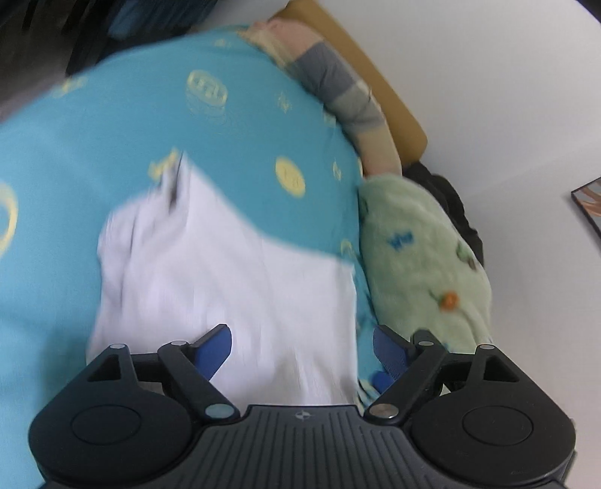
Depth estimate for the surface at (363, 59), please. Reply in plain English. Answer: About 0.850 meters.
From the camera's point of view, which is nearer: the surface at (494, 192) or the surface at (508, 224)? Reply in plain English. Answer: The surface at (508, 224) sits closer.
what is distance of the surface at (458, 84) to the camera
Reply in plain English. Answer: It's about 0.879 meters away.
